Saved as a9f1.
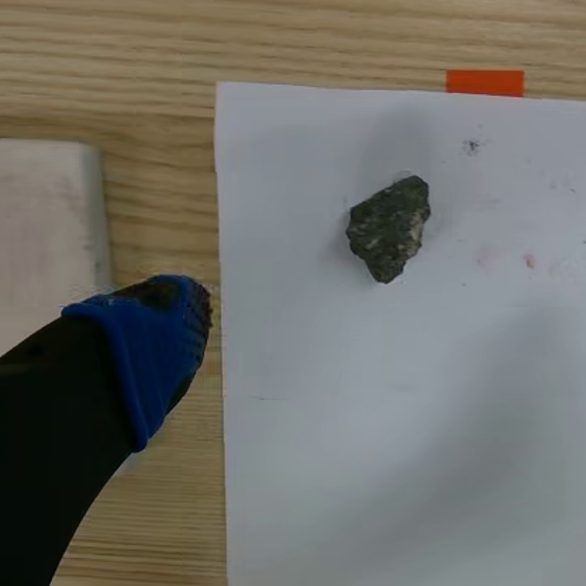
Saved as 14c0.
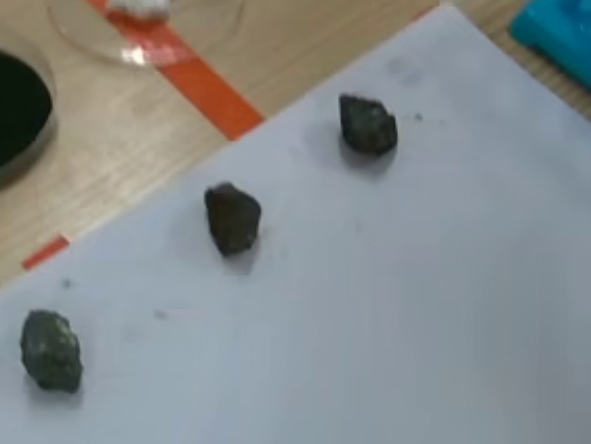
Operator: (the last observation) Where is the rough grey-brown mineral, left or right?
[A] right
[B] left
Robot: [B] left
